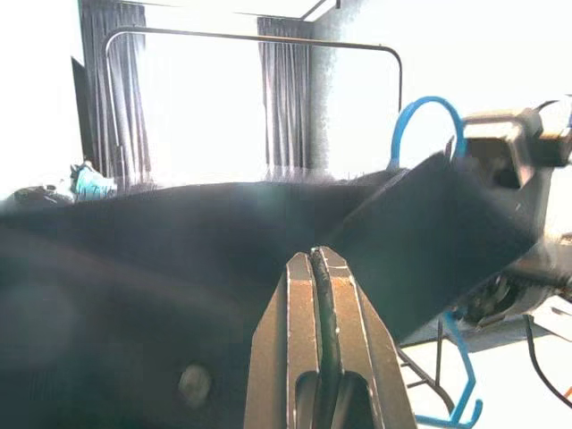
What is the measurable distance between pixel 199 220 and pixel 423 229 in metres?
0.072

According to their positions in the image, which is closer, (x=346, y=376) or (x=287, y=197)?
(x=346, y=376)

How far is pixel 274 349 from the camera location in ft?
0.218

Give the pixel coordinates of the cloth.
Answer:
[180,251]

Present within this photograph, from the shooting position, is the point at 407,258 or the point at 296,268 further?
the point at 407,258

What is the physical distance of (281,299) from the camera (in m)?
0.078

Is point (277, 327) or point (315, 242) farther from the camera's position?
point (315, 242)

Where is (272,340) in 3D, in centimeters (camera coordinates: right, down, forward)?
(-0.3, 2.4, 6.8)

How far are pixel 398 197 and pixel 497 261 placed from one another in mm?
42

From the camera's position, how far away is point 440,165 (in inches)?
4.48

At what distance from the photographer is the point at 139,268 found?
111mm

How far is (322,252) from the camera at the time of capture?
9.2 centimetres

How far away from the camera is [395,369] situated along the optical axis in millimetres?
63

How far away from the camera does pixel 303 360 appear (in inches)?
2.45

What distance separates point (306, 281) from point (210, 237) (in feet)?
0.156

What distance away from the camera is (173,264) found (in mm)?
113

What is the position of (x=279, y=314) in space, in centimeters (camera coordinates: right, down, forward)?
(-0.2, 2.1, 7.4)
